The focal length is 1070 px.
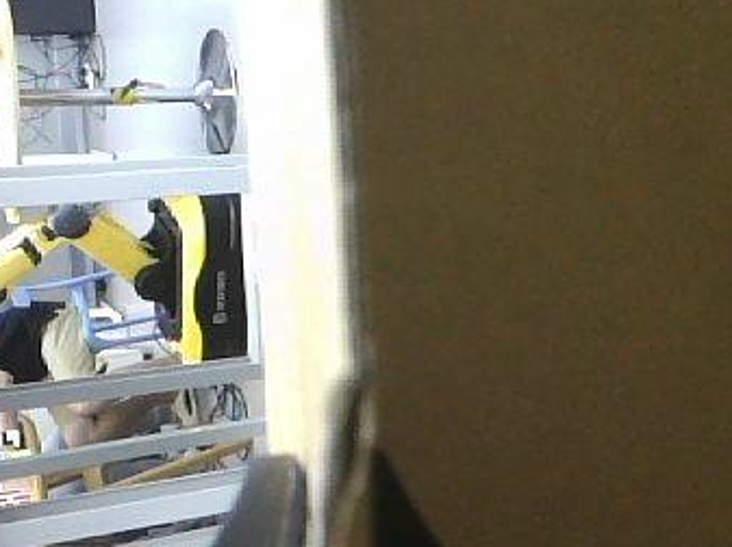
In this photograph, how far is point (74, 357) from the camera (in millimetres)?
2138

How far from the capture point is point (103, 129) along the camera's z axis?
3.485 meters

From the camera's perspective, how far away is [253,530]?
0.097m

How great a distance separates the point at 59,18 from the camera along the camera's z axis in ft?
11.333

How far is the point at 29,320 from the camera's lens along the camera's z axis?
83.18 inches

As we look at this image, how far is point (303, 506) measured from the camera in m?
0.103

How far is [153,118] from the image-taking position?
10.882ft

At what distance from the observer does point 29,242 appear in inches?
73.64

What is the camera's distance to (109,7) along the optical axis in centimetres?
357.5
